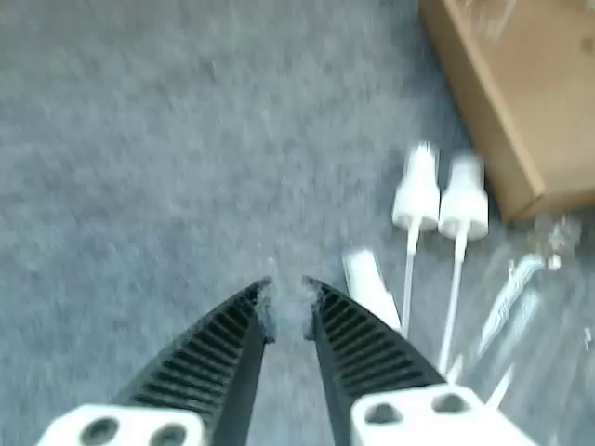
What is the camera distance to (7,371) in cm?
23.4

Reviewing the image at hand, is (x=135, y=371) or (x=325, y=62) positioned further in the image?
(x=325, y=62)

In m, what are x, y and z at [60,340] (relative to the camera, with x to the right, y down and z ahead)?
(-0.131, 0.066, 0.234)

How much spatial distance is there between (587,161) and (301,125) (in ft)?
0.504

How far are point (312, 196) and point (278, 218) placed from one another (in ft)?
0.076

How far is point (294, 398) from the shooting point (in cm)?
20.9

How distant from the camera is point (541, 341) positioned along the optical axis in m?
0.200

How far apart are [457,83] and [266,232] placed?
0.133 metres

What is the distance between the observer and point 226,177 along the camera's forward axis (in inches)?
9.73

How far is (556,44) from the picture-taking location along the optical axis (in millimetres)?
242

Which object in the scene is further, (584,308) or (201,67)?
(201,67)

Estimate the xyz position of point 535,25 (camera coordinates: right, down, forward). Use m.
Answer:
(0.141, -0.116, 0.248)

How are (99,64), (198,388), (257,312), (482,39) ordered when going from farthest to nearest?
1. (99,64)
2. (482,39)
3. (257,312)
4. (198,388)

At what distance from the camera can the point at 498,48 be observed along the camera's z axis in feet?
0.808

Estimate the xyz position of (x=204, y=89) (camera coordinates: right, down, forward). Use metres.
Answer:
(-0.059, -0.084, 0.267)

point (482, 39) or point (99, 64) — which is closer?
point (482, 39)

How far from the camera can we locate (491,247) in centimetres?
21.5

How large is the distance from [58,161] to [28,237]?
0.051 m

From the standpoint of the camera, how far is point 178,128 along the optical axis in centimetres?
26.2

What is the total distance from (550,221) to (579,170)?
0.033 metres

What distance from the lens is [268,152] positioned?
0.248 metres

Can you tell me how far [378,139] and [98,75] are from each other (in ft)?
0.628

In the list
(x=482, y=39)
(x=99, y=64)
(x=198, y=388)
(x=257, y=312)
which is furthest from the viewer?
(x=99, y=64)
